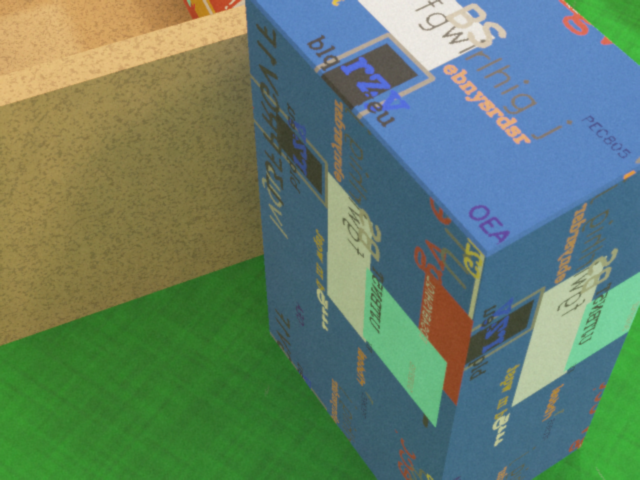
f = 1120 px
Operator: camera to the surface at column 601, row 337 distance pls
I need it in millimeters. No need to be exact.
Robot: About 325 millimeters.
Operator: Depth of the surface at column 203, row 184 from the viewer? I need it in millimeters. No need to be exact.
Robot: About 401 millimeters.
Operator: Camera-to-surface at column 542, row 166 range? I need it in millimeters. No need to be exact.
Robot: About 255 millimeters.
Operator: Which object, the surface at column 517, row 328 or the surface at column 241, row 475, has more distance to the camera?
Robot: The surface at column 241, row 475.
Operator: Can you tell how far the surface at column 117, row 149 is from the camera? I need it in millimeters. No need to be exact.
Robot: About 370 millimeters.
Operator: How far off is the surface at column 339, row 395 from whoever took this picture? I need it in millimeters. No need to be exact.
Robot: About 384 millimeters.
Operator: Checking: how far is the surface at column 203, row 184 from the surface at column 601, row 337? I need it in millimeters. No need to be exact.
Robot: About 153 millimeters.
Operator: From the surface at column 517, row 328, how far is the surface at column 117, row 149? I need it in millimeters. No need to be exact.
Robot: About 155 millimeters.
